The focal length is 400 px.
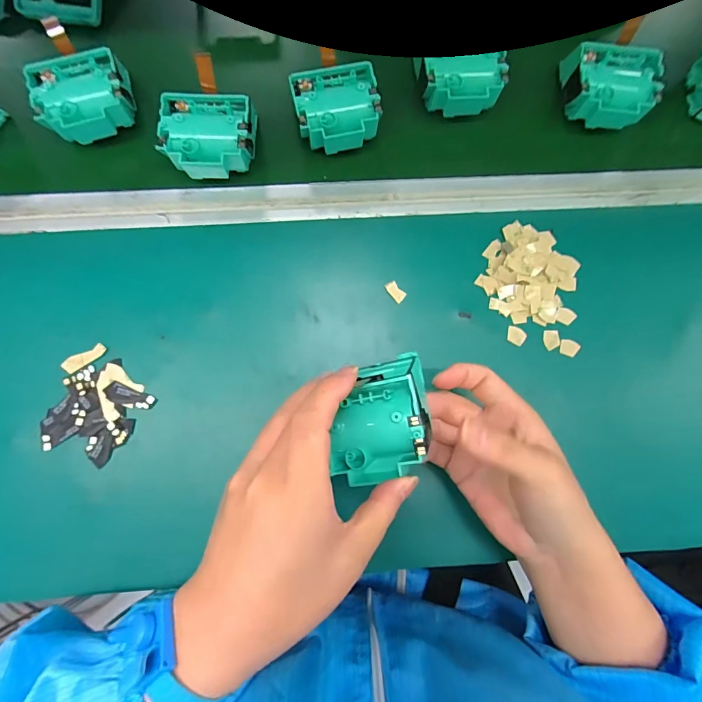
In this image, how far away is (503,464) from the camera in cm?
22.3

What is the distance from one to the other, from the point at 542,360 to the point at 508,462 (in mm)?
164

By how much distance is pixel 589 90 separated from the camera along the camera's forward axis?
35.0cm

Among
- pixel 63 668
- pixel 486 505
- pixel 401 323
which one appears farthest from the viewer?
pixel 401 323

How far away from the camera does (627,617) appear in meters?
0.257

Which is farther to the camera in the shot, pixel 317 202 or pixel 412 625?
pixel 317 202

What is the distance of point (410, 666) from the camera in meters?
0.239

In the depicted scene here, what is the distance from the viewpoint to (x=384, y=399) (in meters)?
0.252

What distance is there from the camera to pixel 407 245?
1.177 ft

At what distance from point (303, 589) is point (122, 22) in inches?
21.27

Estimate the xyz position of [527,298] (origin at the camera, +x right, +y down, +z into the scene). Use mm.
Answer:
(156, -46, 350)

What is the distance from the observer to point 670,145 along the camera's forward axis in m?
0.415

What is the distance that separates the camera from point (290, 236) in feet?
1.171

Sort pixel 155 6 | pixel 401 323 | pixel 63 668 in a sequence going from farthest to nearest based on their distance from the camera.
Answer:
pixel 155 6
pixel 401 323
pixel 63 668

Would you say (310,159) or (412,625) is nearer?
(412,625)

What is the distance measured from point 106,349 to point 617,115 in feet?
1.617

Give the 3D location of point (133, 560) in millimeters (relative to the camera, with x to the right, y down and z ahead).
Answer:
(-177, 170, 322)

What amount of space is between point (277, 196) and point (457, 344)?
0.694 feet

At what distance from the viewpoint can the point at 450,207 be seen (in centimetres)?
36.7

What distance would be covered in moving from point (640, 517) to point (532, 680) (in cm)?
49.0

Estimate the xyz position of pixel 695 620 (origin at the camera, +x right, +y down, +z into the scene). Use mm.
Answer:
(224, 175, 258)

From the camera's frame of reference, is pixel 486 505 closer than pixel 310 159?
Yes

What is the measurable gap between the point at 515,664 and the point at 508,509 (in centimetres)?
9.5
